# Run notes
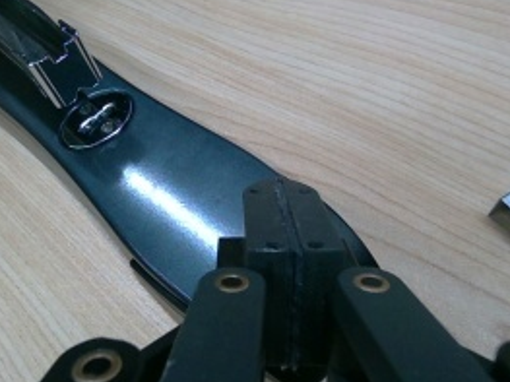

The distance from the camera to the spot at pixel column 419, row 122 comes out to 0.150 m.
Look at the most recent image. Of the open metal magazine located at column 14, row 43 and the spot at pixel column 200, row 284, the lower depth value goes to the spot at pixel column 200, row 284.
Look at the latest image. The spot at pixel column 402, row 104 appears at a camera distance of 0.156 m.
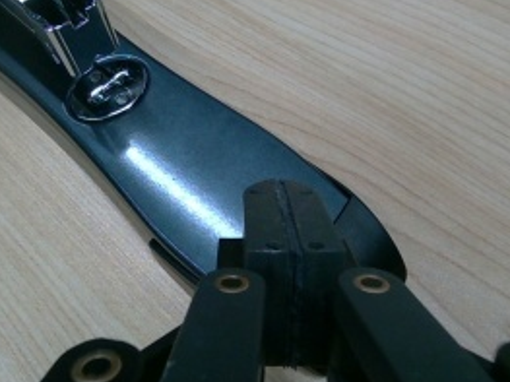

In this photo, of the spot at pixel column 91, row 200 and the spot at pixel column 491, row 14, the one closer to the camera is the spot at pixel column 91, row 200.
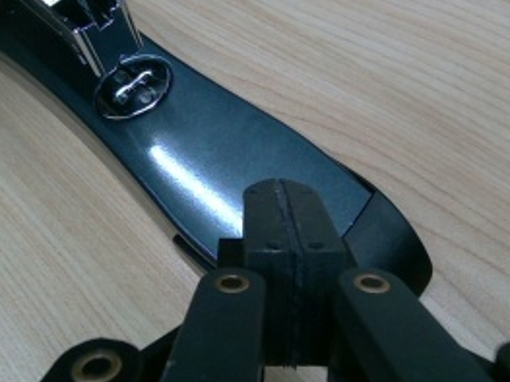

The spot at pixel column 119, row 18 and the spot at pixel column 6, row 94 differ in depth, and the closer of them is the spot at pixel column 119, row 18.
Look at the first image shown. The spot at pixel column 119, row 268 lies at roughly 0.132 m from the camera.
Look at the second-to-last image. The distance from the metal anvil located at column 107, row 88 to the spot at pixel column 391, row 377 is 0.123 m.
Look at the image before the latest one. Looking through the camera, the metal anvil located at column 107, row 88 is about 0.139 m away.
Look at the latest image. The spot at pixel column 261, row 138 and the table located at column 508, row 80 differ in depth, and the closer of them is the spot at pixel column 261, row 138.
